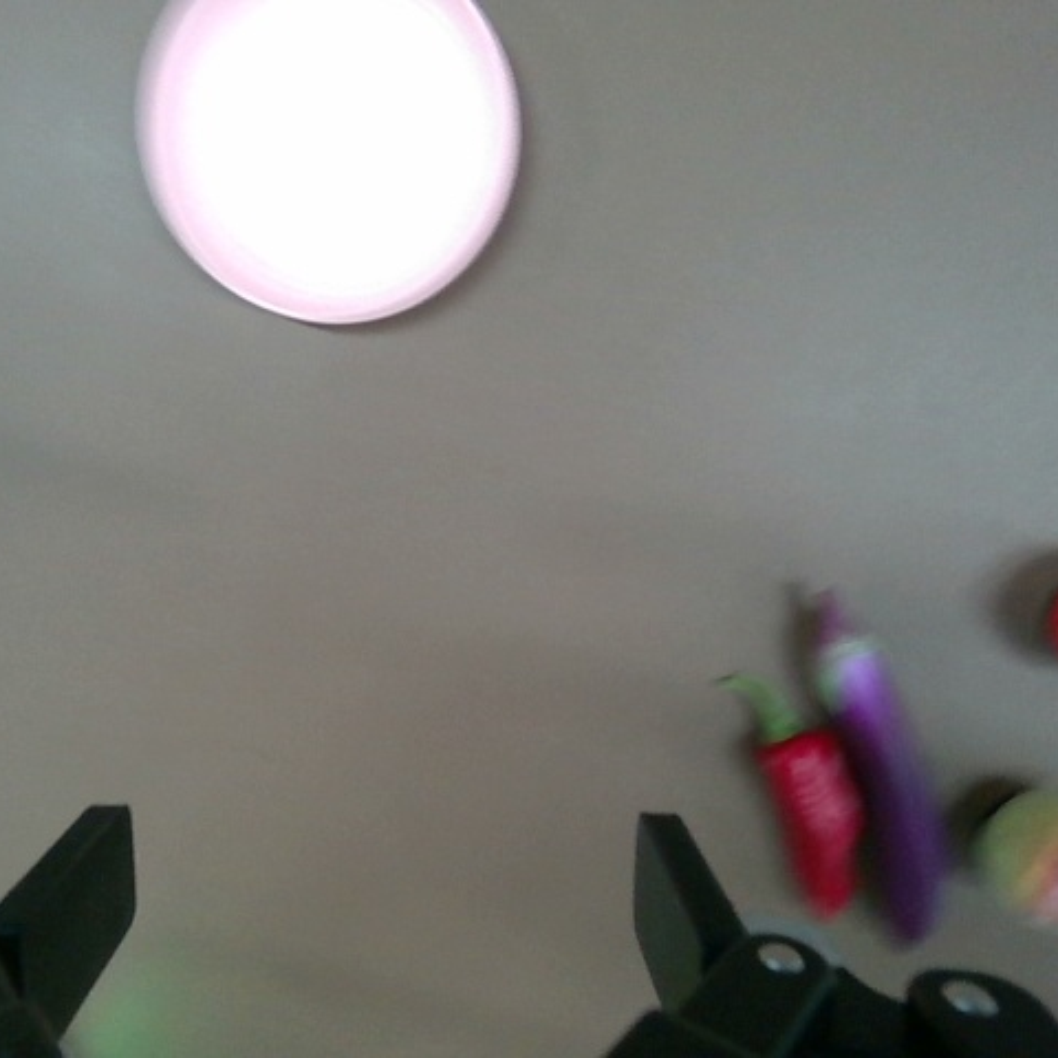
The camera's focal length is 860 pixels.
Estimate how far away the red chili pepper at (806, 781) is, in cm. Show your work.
Real size ~ 14.6 cm
Opposite edges: (768, 683), (850, 892)
Apparent size = sqrt((850 - 768)**2 + (892 - 683)**2) = 225 px
Depth = focal length * real size / apparent size = 860 * 14.6 / 225 = 55.8 cm
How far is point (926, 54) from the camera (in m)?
0.46
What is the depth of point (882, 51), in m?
0.46
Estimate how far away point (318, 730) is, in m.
0.55
